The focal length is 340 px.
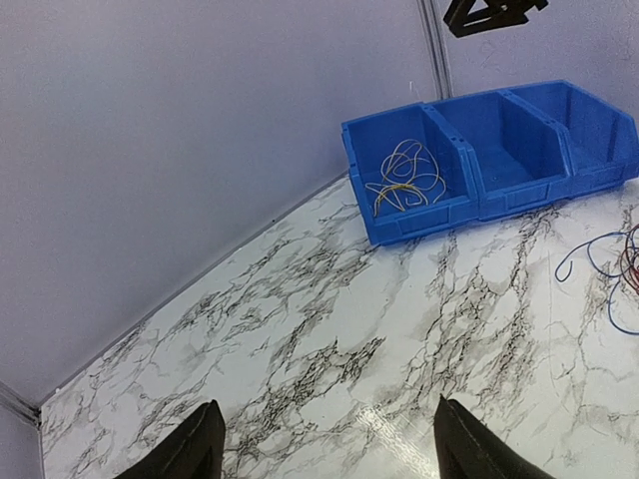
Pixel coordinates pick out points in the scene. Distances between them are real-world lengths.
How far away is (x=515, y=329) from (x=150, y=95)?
57.0cm

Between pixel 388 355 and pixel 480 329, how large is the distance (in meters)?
0.10

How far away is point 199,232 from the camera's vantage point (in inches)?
21.94

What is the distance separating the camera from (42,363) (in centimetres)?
44.1

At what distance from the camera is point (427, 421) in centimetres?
28.0

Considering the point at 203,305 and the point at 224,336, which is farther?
the point at 203,305

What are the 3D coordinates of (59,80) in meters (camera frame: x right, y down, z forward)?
(-0.371, -0.231, 0.328)

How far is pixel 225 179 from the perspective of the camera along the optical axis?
21.64 inches

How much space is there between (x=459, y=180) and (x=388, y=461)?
35.2cm

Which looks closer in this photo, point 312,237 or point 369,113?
point 312,237

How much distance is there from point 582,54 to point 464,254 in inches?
19.18

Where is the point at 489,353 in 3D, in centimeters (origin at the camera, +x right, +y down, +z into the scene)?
(16.9, 11.1, 30.8)

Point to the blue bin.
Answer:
(403, 180)

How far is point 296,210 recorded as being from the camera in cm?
61.9

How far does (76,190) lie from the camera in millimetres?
404

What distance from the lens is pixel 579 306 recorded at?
301 millimetres

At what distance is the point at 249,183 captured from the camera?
1.905 ft

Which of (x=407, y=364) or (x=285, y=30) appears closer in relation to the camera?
(x=407, y=364)
